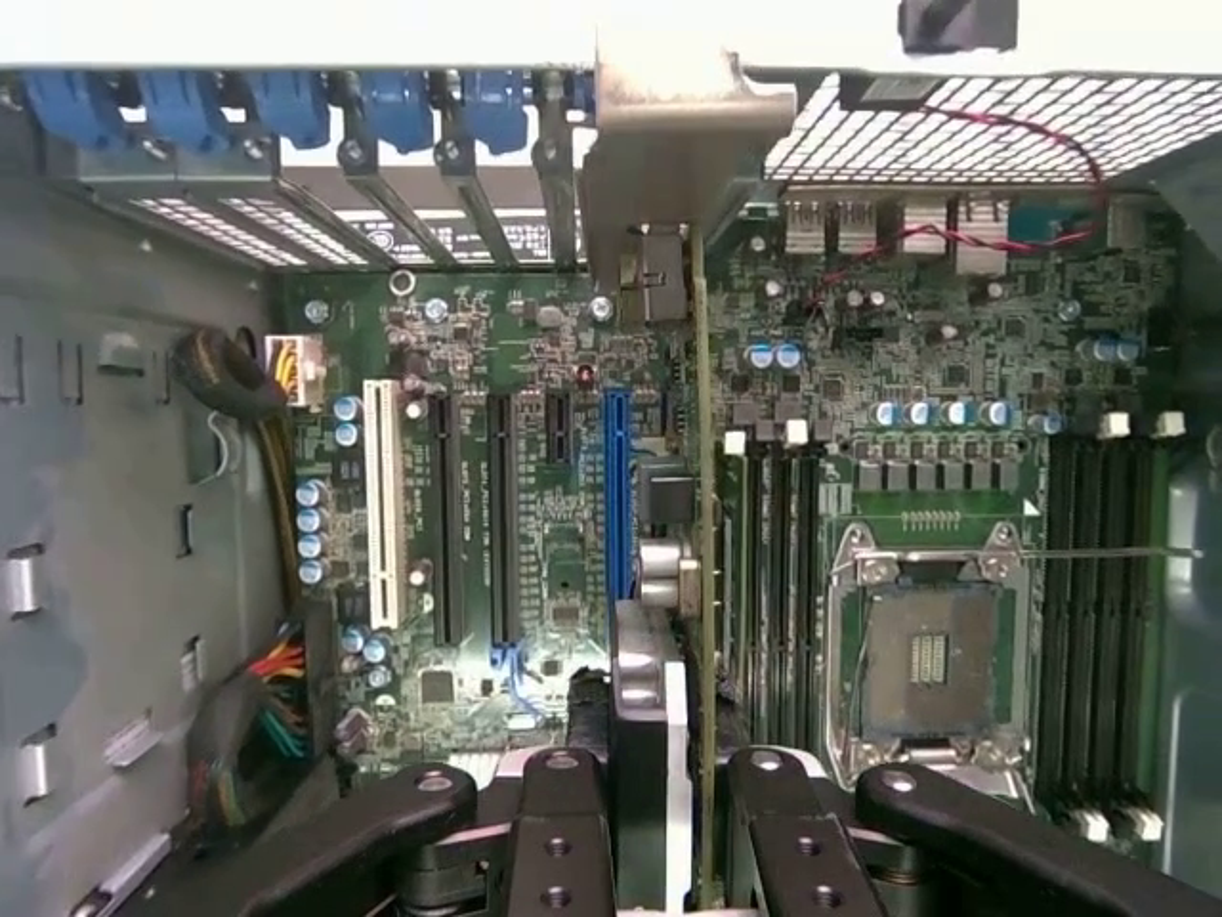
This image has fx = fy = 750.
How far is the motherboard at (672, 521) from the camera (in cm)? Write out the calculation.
True size ~ 31.2 cm
Edge pixels: (297, 520), (1157, 524)
Size in pixels = sqrt((1157 - 297)**2 + (524 - 520)**2) = 860 px
Distance from the camera = focal length * true size / size in pixels = 750 * 31.2 / 860 = 27.2 cm
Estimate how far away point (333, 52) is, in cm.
11.4
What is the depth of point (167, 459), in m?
0.202
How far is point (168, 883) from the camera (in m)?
0.180
